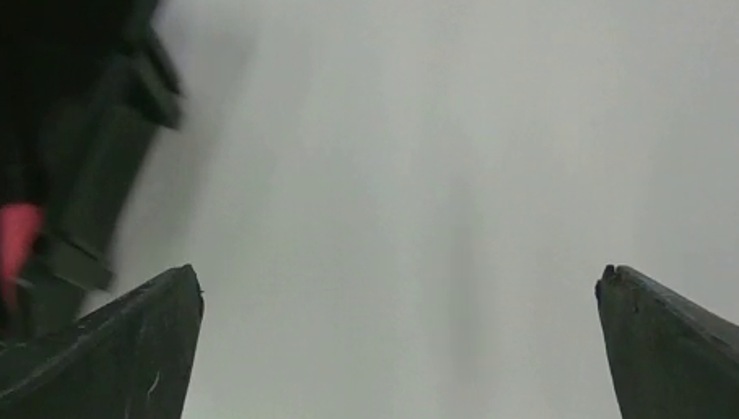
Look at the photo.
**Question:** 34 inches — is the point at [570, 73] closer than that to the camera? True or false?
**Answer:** true

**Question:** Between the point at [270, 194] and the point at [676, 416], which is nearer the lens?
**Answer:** Comparing the point at [676, 416] with the point at [270, 194], the nearer to the camera is the point at [676, 416].

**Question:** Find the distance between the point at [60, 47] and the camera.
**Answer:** Along the camera's viewing axis, the point at [60, 47] is 14.6 inches out.

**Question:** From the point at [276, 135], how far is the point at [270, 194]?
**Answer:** The segment joining the point at [276, 135] and the point at [270, 194] has a length of 1.3 inches.

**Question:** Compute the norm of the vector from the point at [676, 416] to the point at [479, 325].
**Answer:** Straight-line distance, the point at [676, 416] to the point at [479, 325]: 9.6 inches.

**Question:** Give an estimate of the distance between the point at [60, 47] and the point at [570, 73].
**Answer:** The vector from the point at [60, 47] to the point at [570, 73] has a length of 10.8 inches.

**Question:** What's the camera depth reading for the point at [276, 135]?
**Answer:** The point at [276, 135] has a depth from the camera of 14.9 inches.

